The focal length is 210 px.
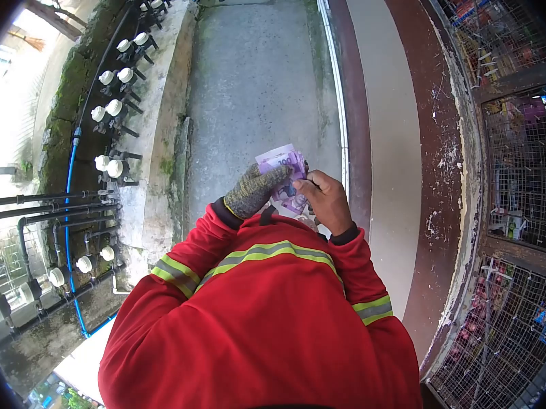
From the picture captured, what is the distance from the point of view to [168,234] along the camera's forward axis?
4.129ft

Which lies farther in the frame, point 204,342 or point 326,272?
point 326,272

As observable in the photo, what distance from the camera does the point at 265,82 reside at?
1347 millimetres

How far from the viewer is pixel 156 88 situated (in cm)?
105.5

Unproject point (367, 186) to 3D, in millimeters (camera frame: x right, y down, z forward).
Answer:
(477, -95, 985)

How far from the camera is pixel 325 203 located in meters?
0.354

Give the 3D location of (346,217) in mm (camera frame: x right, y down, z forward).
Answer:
(131, 23, 357)

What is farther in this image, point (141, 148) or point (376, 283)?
point (141, 148)

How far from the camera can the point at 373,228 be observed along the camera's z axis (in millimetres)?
927

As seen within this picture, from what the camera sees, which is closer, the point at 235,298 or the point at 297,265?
the point at 235,298

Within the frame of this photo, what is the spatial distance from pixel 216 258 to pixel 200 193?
1.073 metres

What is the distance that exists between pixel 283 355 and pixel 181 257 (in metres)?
0.263

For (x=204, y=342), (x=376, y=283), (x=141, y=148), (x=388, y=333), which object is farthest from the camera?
(x=141, y=148)

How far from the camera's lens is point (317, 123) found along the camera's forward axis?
4.400 ft

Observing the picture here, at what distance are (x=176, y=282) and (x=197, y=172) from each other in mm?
1147

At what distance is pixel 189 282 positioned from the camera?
0.357 metres

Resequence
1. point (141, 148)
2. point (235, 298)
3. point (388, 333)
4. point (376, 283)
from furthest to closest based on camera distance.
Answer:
point (141, 148) > point (376, 283) > point (388, 333) > point (235, 298)

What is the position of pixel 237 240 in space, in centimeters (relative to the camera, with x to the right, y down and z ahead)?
(-7.5, 7.7, 43.8)

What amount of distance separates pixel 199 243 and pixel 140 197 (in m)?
0.971

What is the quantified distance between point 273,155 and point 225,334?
27.8cm

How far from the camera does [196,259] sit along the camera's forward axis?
359 millimetres

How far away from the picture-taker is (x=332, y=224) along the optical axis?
35.2 centimetres

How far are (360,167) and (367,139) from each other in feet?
0.573
